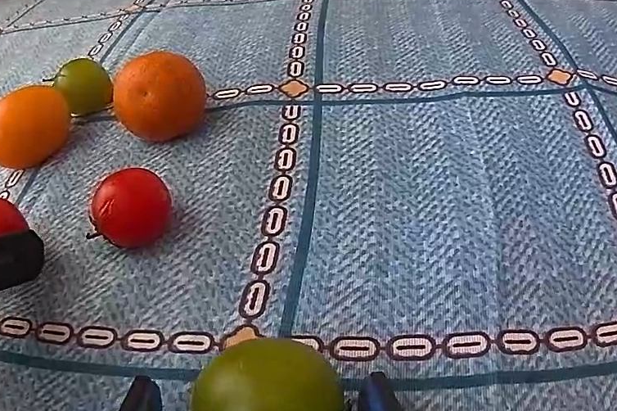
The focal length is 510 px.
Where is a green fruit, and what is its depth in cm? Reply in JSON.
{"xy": [266, 403], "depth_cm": 10.3}
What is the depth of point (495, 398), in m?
0.118
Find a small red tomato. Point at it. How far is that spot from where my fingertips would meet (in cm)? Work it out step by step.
Where the fingertips would meet: at (263, 397), depth ~ 12.9 cm
Small red tomato: at (130, 203), depth ~ 16.2 cm
Forward = object depth - fingertip depth = 16.2 - 12.9 = 3.3 cm
Right of the fingertips ~ -4.3 cm
Down from the fingertips ~ -5.4 cm
Straight-line distance = sqrt(forward**2 + right**2 + down**2) = sqrt(3.3**2 + (-4.3)**2 + (-5.4)**2) = 7.7 cm
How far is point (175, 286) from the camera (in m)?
0.160
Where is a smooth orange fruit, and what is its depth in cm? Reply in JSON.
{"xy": [157, 88], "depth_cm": 19.2}
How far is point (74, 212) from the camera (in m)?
0.192
